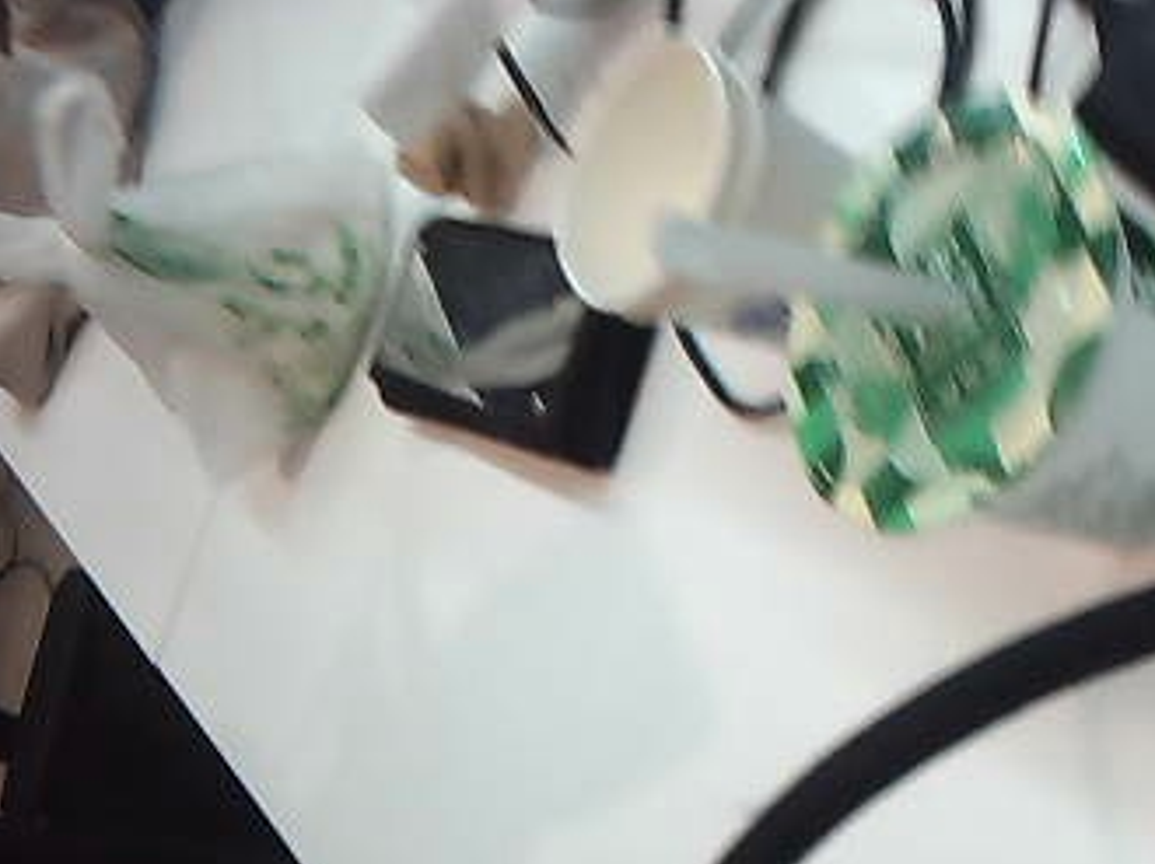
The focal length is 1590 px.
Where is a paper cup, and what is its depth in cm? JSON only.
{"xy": [1114, 400], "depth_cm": 31.0}
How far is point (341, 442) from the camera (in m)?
0.766
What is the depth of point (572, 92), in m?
0.653
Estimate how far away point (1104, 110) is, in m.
0.402
